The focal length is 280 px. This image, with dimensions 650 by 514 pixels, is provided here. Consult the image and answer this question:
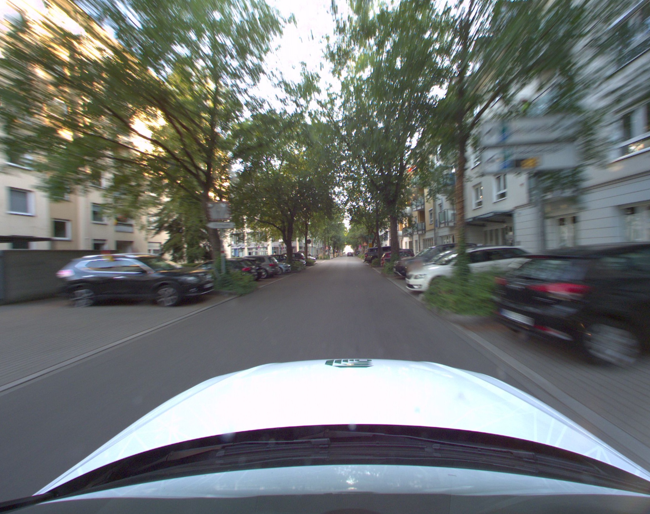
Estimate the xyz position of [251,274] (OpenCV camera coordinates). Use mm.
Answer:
(-3274, 793, 13239)

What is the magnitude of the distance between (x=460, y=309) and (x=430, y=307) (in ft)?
3.97

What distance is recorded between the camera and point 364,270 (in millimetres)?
22938

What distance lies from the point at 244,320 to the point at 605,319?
21.3 feet

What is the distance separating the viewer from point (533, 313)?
12.5 feet

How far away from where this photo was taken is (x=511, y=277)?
4.35 m

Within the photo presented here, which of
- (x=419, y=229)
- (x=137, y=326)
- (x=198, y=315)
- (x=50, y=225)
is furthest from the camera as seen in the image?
(x=419, y=229)

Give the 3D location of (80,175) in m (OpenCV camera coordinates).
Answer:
(-8.29, -2.75, 10.32)

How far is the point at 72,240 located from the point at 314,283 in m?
19.0

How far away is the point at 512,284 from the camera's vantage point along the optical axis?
4.09 meters

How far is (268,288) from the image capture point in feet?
45.1

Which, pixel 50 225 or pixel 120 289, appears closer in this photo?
pixel 120 289

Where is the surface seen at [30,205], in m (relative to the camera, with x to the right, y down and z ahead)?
(-18.13, -3.20, 18.99)

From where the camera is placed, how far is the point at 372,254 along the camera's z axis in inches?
1282

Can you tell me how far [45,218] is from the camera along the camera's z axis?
64.6ft

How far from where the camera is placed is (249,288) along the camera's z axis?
493 inches

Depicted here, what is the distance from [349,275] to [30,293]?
47.7 ft

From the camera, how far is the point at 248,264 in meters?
15.2

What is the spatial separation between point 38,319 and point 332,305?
7576mm

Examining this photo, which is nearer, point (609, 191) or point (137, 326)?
point (137, 326)

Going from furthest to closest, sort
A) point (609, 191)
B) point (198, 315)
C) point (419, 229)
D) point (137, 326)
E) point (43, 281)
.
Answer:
point (419, 229), point (43, 281), point (609, 191), point (198, 315), point (137, 326)

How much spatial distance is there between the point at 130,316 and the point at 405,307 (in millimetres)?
7487

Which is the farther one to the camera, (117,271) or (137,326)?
(117,271)
